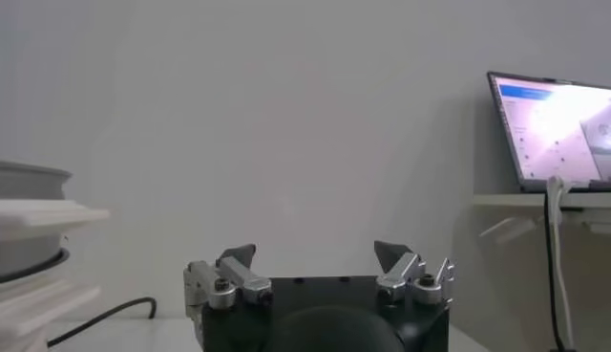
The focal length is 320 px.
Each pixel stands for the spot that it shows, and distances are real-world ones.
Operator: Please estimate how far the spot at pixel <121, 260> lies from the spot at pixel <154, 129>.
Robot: 225 millimetres
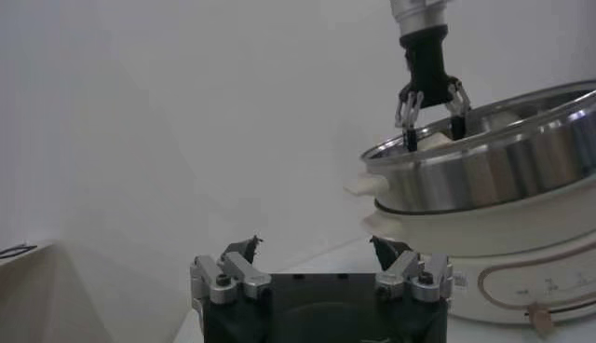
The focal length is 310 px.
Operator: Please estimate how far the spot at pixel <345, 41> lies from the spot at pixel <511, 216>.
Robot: 525 millimetres
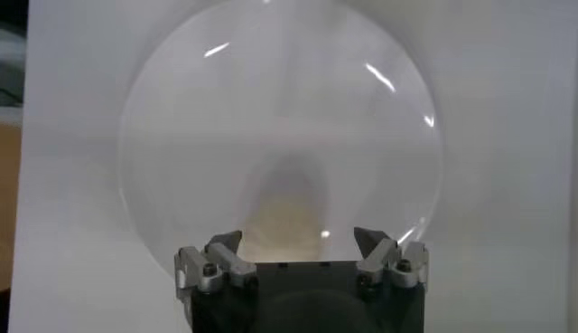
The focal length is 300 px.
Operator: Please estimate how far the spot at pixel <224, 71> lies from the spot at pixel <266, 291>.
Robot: 229 millimetres
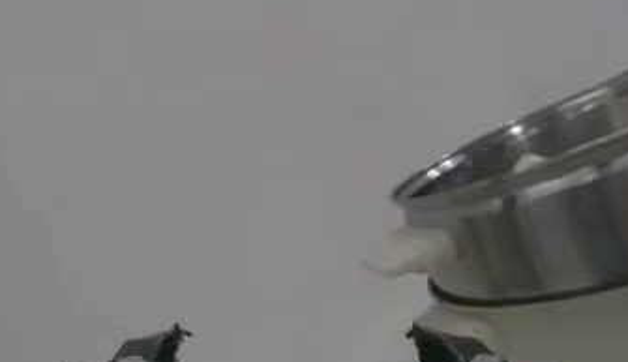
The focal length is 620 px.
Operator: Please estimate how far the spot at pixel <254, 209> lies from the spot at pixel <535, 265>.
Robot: 407 millimetres
